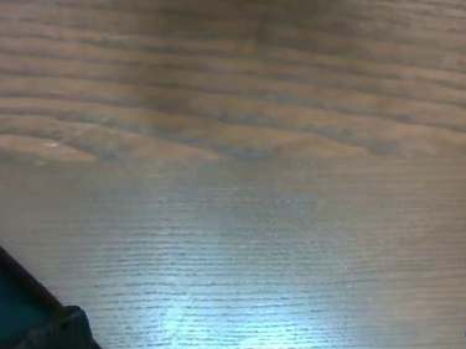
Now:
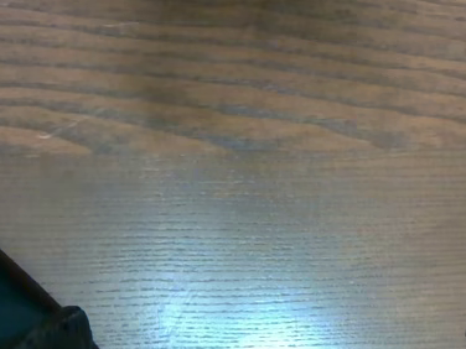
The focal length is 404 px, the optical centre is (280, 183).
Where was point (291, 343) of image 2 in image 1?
[291, 346]
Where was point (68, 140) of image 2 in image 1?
[75, 148]
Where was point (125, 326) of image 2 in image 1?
[129, 328]
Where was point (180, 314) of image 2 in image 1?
[182, 318]
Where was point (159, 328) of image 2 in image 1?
[161, 331]
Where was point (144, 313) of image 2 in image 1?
[147, 316]
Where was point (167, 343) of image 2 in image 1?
[170, 346]
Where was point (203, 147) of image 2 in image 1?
[205, 155]
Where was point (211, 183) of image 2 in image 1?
[212, 190]
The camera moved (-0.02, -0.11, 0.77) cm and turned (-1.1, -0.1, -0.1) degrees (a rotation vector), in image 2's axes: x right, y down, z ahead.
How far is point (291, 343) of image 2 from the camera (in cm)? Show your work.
In image 1: (291, 346)
Lens distortion: small
With the camera's turn undone = (291, 346) rotated by (1.1, 0.1, 0.1) degrees = (291, 337)
Disparity in y = 337 - 343 = -6 px, too small to triangulate
Estimated depth ≈ 24.9 cm
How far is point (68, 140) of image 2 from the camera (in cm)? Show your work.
In image 1: (75, 148)
Lens distortion: small
With the camera's turn undone = (75, 148) rotated by (1.1, 0.1, 0.1) degrees = (76, 140)
Disparity in x = 76 - 68 = 8 px, too small to triangulate
Estimated depth ≈ 22.0 cm
